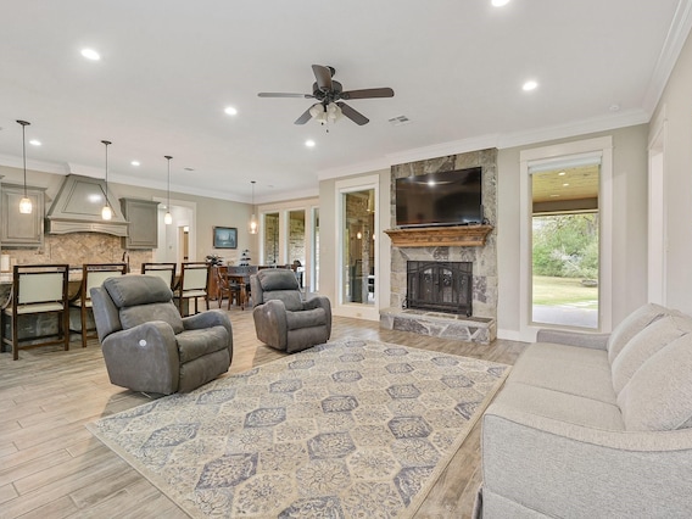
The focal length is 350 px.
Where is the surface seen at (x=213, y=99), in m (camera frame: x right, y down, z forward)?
(-1.40, -1.71, 3.69)

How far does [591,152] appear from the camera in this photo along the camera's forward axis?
424 centimetres

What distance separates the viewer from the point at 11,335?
4.06 metres

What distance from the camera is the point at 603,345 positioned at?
8.84ft

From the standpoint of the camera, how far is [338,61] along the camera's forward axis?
2962 mm

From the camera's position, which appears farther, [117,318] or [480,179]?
[480,179]

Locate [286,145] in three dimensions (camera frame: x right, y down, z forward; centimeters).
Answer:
(-90, -174, 527)

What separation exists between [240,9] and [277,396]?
2861 mm

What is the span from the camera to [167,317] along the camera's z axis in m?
3.25

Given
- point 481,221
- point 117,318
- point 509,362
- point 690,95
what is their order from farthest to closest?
point 481,221 → point 509,362 → point 117,318 → point 690,95

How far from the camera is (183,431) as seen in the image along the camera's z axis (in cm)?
227

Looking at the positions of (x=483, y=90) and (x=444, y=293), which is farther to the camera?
(x=444, y=293)

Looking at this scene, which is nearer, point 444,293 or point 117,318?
point 117,318

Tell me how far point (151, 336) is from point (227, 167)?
15.3ft

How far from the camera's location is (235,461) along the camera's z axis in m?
1.96

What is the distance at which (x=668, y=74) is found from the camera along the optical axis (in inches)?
115

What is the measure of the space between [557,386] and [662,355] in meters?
0.58

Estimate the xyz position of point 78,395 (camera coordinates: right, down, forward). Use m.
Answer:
(-2.22, 1.13, 2.90)

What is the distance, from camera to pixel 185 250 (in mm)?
10633

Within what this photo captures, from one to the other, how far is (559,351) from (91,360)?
4.61 metres

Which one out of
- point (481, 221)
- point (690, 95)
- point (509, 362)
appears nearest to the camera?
point (690, 95)

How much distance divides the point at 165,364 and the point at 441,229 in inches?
157

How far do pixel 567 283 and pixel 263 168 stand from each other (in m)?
7.66
